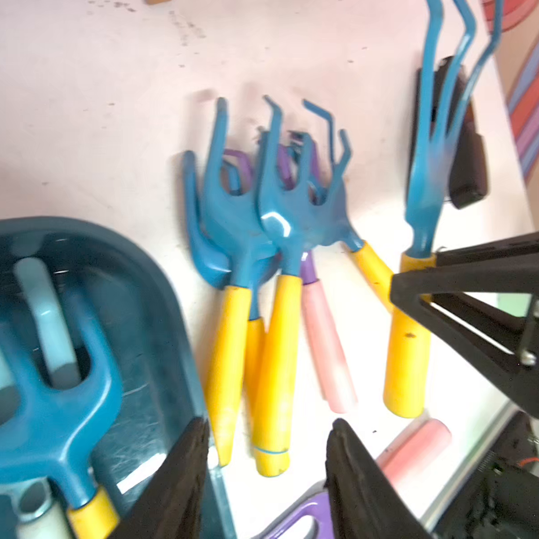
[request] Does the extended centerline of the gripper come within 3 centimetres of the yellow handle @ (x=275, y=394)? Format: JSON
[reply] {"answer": false}
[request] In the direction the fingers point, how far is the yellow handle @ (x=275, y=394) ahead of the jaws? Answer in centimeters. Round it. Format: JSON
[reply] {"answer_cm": 7}
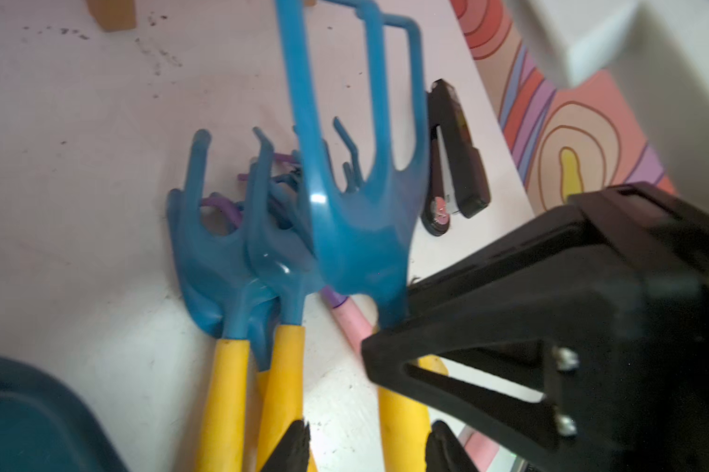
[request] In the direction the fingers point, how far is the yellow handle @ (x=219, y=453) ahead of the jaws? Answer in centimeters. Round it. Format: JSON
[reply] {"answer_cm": 4}
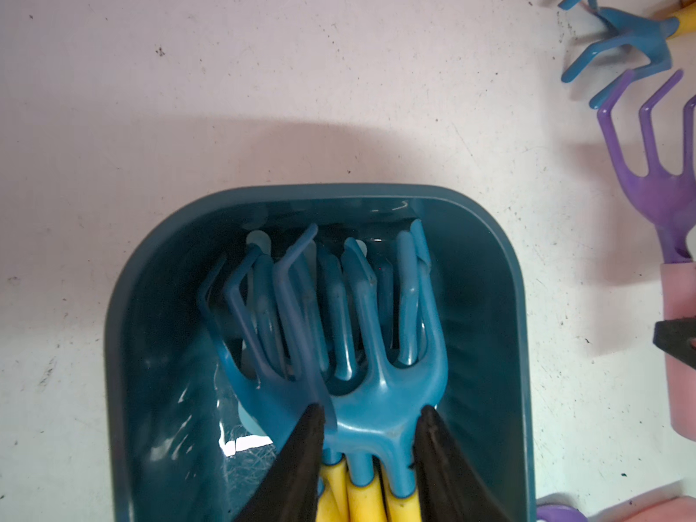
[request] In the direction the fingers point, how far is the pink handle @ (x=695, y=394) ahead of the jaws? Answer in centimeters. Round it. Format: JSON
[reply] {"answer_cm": 6}
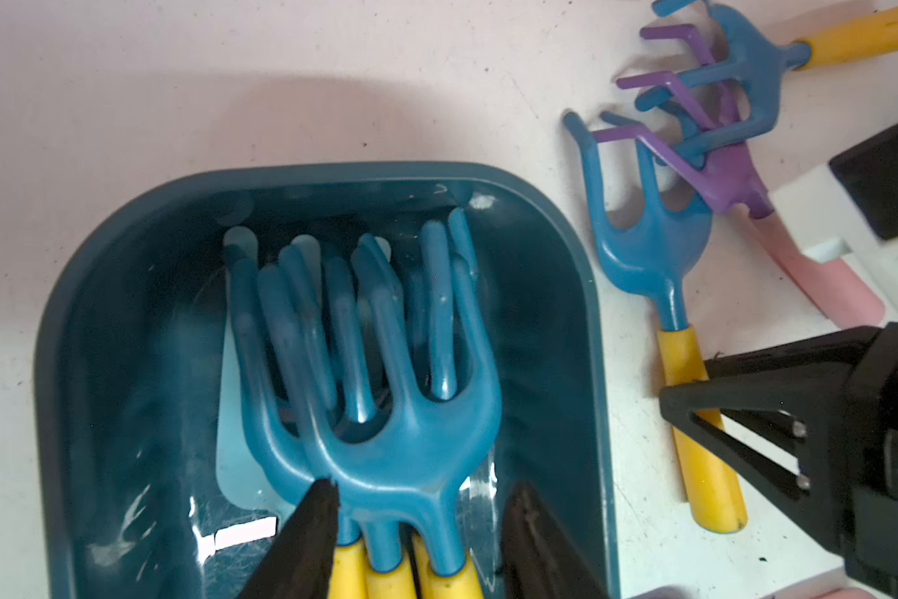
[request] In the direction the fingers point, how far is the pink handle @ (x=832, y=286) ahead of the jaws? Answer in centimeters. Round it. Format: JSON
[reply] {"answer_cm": 16}
